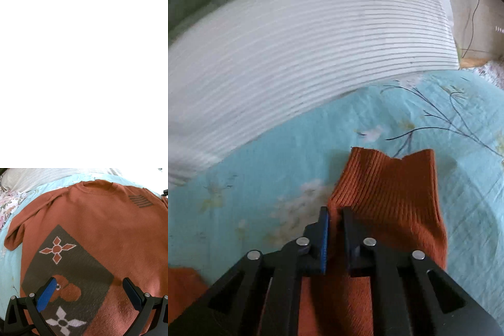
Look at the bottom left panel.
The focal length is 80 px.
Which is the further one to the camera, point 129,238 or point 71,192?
point 71,192

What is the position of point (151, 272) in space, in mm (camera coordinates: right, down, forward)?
(124, 38, 106)

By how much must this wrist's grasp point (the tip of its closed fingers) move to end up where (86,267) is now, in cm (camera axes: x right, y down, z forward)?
(-0.5, -1.4, -0.5)

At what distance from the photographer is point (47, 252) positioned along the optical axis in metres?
0.142

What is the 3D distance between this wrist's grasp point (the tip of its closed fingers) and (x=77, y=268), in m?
0.025

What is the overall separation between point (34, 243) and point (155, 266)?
258 millimetres

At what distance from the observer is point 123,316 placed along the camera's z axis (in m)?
0.080

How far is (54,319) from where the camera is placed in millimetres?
87

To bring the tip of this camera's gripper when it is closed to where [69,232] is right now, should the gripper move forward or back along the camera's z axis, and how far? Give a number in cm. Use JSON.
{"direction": "forward", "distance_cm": 2.9}

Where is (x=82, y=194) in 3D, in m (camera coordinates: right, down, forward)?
(-0.010, -0.192, 0.219)

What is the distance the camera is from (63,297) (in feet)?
0.344

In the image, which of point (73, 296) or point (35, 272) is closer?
point (73, 296)

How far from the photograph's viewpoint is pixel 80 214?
177mm

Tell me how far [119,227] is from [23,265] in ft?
0.722

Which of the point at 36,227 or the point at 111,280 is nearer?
the point at 111,280

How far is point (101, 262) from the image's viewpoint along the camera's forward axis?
0.126 m

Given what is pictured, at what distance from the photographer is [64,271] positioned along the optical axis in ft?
0.408

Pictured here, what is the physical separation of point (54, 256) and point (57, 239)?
0.038 metres

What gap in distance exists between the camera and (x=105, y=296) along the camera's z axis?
10.1cm

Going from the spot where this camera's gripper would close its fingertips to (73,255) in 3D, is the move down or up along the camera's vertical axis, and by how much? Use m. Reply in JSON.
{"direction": "up", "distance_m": 0.034}

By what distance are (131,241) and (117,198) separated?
0.567ft

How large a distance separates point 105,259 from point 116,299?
2.65 inches

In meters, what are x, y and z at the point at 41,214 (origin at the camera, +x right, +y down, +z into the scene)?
(-0.127, -0.110, 0.194)

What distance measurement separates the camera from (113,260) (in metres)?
0.125

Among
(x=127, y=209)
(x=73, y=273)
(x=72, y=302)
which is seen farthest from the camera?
(x=127, y=209)

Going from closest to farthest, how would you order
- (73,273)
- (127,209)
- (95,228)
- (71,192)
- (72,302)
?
(72,302), (73,273), (95,228), (127,209), (71,192)

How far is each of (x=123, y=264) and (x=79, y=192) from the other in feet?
0.892
